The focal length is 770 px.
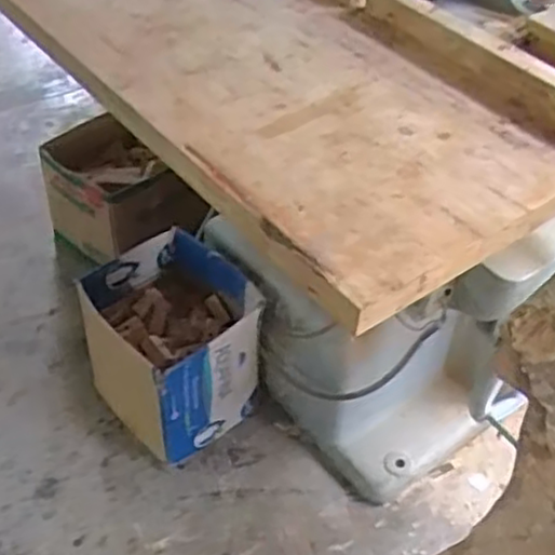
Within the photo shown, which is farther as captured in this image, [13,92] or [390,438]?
[13,92]

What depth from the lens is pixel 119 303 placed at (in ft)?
5.043

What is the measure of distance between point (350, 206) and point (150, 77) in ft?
1.163

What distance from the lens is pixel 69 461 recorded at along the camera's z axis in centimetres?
151.0

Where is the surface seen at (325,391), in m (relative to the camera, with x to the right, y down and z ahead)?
(0.092, 0.217, 1.482)

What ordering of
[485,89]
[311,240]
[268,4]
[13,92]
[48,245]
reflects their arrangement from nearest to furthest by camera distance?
[311,240]
[485,89]
[268,4]
[48,245]
[13,92]

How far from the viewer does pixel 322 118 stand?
958 millimetres

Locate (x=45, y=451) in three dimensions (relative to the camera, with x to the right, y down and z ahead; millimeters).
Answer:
(-446, 336, 1519)

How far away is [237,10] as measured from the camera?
1.165 metres

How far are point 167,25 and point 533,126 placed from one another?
54.1cm

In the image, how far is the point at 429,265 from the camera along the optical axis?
77.3 centimetres

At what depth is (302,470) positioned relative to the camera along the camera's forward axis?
1.533 metres

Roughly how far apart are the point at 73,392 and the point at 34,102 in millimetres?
1125

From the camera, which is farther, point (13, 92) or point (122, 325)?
point (13, 92)

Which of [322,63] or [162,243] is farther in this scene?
[162,243]

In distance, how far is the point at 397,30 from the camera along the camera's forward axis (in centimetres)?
112.1

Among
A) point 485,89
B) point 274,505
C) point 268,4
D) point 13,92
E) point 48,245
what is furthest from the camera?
point 13,92

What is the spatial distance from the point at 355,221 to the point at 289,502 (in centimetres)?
81.4

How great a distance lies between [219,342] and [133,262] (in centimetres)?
26.3

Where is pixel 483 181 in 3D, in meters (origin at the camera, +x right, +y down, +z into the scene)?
(0.235, -0.109, 0.876)

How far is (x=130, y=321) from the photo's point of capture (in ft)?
4.793

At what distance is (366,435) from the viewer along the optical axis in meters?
1.525

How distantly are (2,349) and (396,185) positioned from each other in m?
1.125
